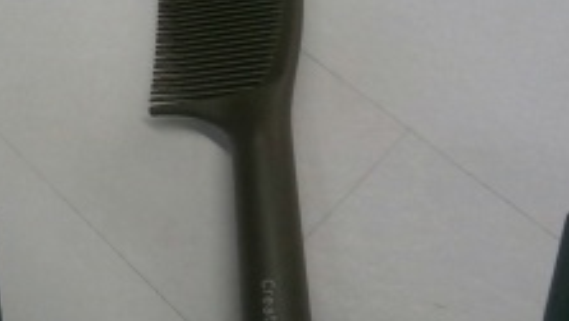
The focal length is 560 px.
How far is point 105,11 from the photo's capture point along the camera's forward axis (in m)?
0.200

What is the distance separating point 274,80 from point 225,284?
0.066 meters

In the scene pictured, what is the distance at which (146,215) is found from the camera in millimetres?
170

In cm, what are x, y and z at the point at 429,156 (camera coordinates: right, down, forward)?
(4.5, -0.1, 18.1)

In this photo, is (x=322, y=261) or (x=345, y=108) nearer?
(x=322, y=261)

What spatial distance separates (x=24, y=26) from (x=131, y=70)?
0.150ft

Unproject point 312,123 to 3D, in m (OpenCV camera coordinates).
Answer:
(0.009, -0.012, 0.184)

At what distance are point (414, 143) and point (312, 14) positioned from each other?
2.33 inches

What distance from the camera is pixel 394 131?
0.184 meters

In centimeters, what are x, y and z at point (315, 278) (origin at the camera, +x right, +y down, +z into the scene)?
(0.9, 3.5, 16.4)

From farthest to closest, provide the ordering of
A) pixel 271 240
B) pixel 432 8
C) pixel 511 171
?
pixel 432 8, pixel 511 171, pixel 271 240

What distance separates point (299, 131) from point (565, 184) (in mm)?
82

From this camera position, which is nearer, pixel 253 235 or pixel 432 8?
pixel 253 235

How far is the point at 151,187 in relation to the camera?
17.4 cm

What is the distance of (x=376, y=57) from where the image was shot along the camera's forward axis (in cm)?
19.5

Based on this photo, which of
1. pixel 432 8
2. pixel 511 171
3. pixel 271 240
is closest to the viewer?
pixel 271 240

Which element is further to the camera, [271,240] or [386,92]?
[386,92]

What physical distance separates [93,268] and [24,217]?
2.9cm

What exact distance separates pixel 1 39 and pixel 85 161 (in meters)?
0.061

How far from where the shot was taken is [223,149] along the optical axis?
0.591ft

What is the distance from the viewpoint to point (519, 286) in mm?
166

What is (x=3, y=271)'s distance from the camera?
161 millimetres

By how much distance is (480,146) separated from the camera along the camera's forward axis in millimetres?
183
